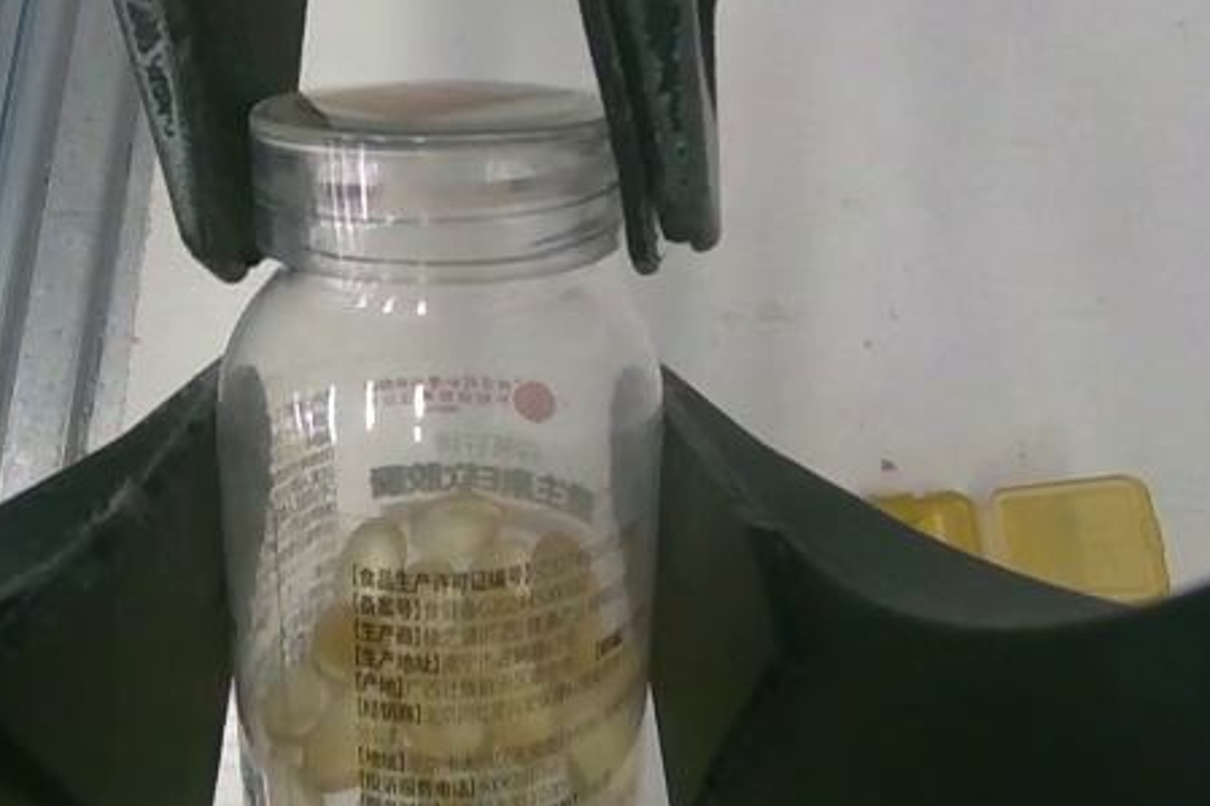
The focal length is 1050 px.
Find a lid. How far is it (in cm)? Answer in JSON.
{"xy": [446, 171], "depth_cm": 9.4}
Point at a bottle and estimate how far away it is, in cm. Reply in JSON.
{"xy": [440, 392], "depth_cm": 9.9}
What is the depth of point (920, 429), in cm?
29.6
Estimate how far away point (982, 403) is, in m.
0.296
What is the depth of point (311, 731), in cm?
10.6
